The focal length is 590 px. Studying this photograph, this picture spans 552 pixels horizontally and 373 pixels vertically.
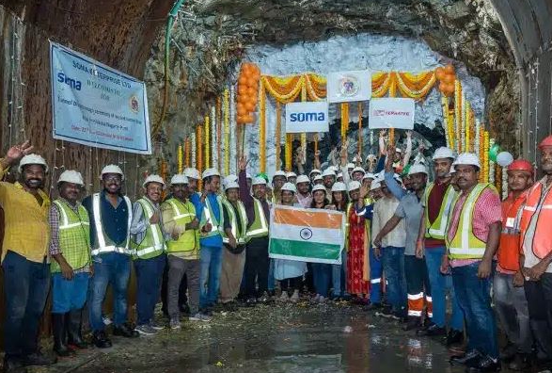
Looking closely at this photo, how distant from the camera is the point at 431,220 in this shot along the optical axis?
245 inches

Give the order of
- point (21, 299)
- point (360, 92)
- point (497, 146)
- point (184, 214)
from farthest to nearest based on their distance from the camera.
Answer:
point (360, 92) > point (497, 146) > point (184, 214) > point (21, 299)

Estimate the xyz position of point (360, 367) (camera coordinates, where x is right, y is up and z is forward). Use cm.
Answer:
(75, -161, 518)

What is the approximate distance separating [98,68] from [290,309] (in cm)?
417

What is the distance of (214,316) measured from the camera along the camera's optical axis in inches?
313

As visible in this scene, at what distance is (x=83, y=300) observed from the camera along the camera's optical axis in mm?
6032

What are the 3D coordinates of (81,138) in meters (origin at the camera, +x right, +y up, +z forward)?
(-2.29, 0.56, 7.02)

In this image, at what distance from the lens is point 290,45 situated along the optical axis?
15564 mm

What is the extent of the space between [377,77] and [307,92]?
1.83 meters

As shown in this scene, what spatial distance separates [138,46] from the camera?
28.8 ft

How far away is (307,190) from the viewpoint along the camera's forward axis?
1014 centimetres

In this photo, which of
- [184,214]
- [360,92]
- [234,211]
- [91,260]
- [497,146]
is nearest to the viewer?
[91,260]

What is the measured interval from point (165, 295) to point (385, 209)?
127 inches

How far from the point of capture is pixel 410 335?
658 centimetres

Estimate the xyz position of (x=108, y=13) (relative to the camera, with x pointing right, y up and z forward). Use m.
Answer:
(-2.14, 2.21, 7.65)

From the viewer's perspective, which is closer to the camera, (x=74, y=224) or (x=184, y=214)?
(x=74, y=224)

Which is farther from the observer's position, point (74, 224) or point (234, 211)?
point (234, 211)

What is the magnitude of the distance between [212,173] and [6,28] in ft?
10.9

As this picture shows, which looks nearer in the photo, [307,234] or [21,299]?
[21,299]

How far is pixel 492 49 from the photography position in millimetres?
12522

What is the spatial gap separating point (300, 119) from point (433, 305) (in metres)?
9.03

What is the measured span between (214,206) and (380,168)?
2.81m

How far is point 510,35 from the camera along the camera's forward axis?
8.97 metres
